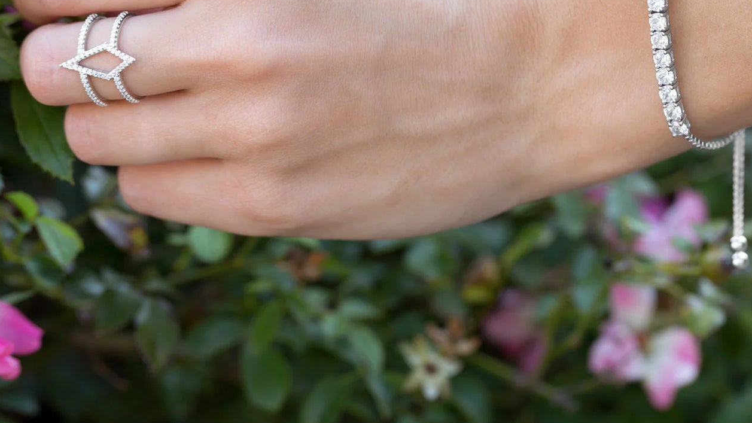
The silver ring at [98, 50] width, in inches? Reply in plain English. The physical width of the silver ring at [98, 50] comes out to 0.8 inches.
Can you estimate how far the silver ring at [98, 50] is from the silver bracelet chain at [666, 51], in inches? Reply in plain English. The segment joining the silver bracelet chain at [666, 51] and the silver ring at [98, 50] has a length of 4.8 inches.
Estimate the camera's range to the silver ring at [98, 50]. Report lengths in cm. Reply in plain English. The silver ring at [98, 50] sits 31.1 centimeters from the camera.
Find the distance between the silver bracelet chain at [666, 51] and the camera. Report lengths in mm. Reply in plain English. The silver bracelet chain at [666, 51] sits 327 millimeters from the camera.
